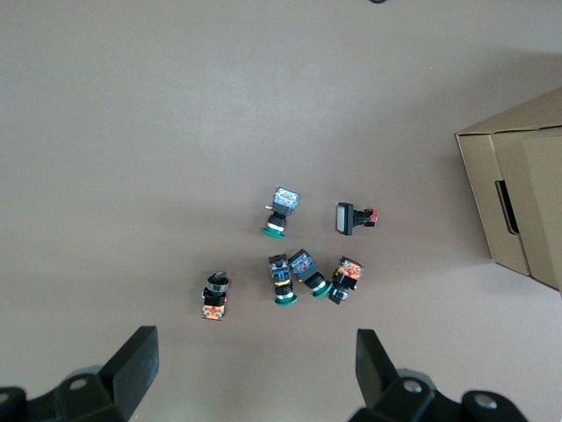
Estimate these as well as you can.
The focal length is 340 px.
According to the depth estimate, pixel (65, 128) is twenty inches from the camera.
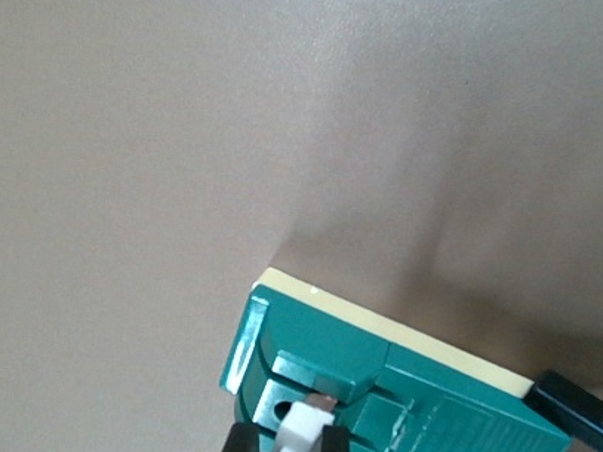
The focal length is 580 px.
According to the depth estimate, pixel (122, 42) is eight inches from the camera.
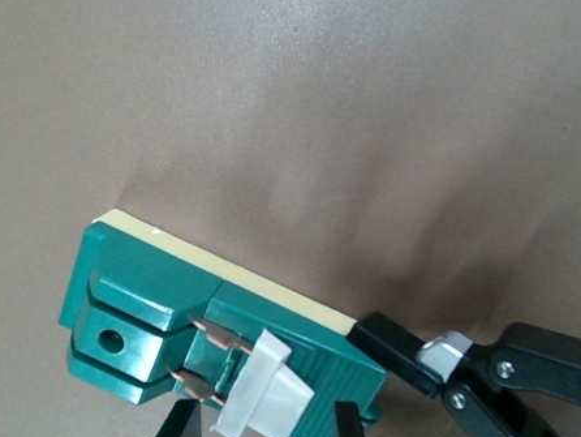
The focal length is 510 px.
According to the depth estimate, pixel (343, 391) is seven inches from the camera.
